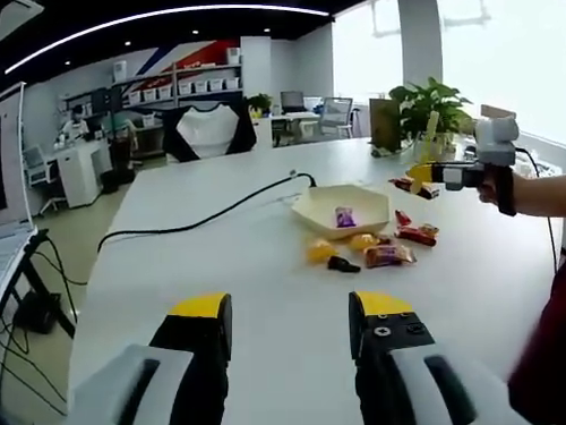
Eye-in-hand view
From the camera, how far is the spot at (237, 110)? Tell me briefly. About 112.9cm.
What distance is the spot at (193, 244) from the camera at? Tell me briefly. 43.0cm, roughly.
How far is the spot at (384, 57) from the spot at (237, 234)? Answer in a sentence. My estimate is 339.6cm.
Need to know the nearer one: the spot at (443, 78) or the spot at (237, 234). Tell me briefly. Should be the spot at (237, 234).
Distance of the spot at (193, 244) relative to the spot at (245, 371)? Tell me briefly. approx 27.7cm
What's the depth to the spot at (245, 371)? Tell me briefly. Somewhere near 21.1cm.
